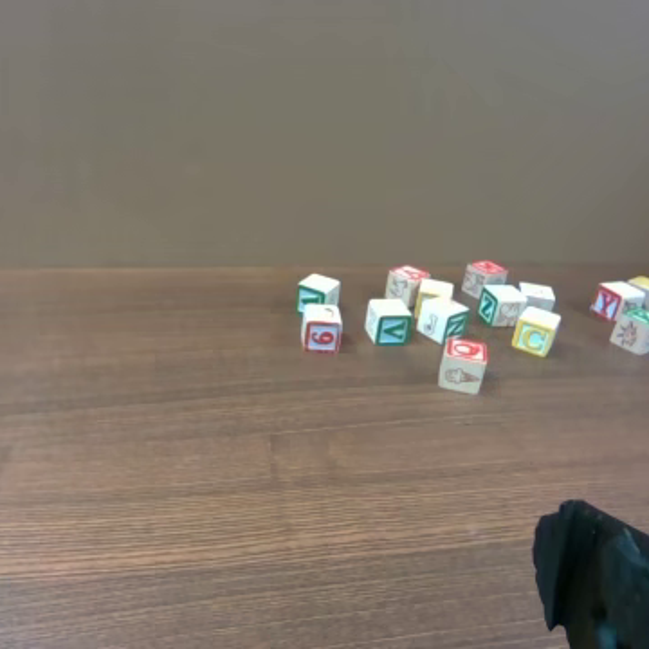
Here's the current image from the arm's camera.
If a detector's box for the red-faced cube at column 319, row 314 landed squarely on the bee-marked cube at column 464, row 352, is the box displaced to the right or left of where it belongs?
right
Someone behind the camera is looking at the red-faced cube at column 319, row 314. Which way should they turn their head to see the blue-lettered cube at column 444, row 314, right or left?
right
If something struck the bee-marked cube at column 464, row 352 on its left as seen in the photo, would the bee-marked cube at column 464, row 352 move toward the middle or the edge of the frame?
the edge
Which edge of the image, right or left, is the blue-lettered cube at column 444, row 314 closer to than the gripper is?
right
